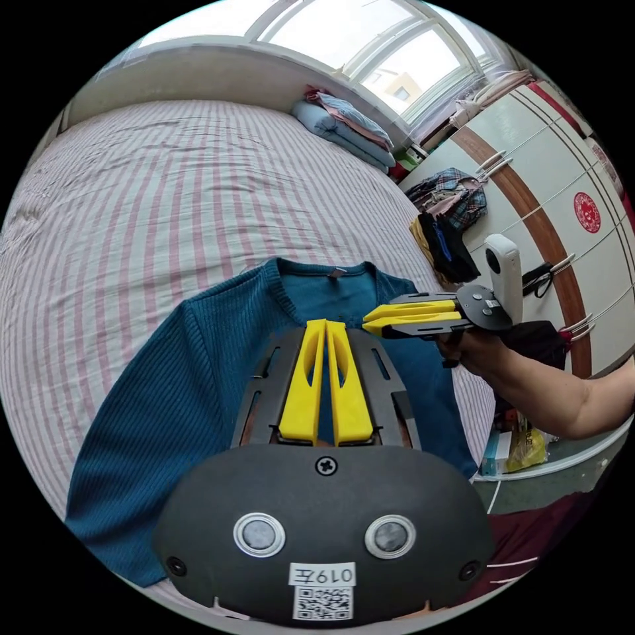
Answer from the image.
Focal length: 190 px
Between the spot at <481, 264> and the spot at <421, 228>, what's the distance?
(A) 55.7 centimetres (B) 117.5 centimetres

(B) 117.5 centimetres

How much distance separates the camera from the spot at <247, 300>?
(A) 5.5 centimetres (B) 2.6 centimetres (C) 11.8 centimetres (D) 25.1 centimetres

(D) 25.1 centimetres

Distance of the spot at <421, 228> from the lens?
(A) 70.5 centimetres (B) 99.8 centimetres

(A) 70.5 centimetres

